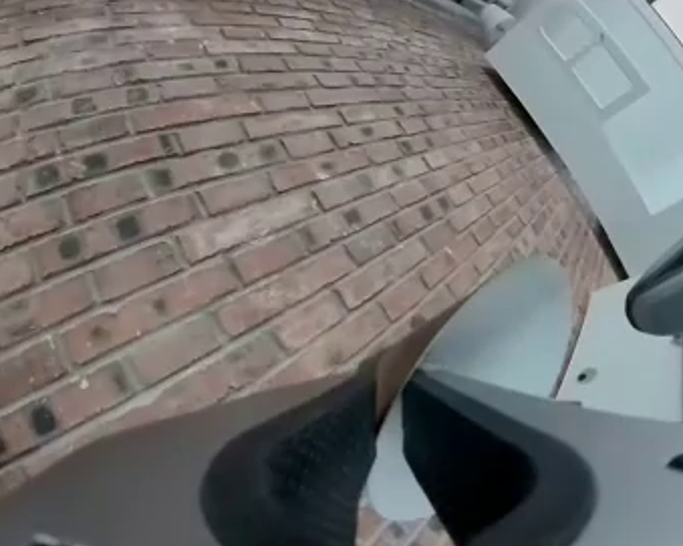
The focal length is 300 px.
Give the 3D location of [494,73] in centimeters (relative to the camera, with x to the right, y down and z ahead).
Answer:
(85.7, -113.0, 136.2)

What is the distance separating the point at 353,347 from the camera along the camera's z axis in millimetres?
482

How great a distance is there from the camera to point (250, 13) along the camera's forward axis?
0.60 m

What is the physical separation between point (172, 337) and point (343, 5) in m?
1.14

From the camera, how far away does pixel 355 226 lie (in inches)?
22.00

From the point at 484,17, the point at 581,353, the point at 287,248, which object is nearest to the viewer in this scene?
the point at 287,248

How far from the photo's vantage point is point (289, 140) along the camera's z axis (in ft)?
1.80

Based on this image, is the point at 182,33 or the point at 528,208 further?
the point at 528,208

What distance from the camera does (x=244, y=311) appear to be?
425mm

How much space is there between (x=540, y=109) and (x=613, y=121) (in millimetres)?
361

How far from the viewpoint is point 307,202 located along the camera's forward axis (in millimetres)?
525

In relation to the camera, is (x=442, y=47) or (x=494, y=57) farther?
(x=494, y=57)

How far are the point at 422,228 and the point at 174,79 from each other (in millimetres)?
579

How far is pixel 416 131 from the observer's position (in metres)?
0.76

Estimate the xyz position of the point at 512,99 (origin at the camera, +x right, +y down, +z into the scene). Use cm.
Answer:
(93.3, -94.5, 133.7)

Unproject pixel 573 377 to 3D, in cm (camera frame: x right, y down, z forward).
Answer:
(59.5, 29.8, 65.9)

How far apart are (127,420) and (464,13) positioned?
9.113ft

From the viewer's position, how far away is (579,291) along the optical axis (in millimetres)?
940

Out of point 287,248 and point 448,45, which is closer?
point 287,248

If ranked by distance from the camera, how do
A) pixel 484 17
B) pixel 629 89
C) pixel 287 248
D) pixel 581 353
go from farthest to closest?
pixel 484 17 → pixel 629 89 → pixel 581 353 → pixel 287 248

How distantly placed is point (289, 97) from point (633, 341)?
1039mm

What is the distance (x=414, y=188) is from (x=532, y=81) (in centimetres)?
114.7

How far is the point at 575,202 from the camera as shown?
4.158 ft
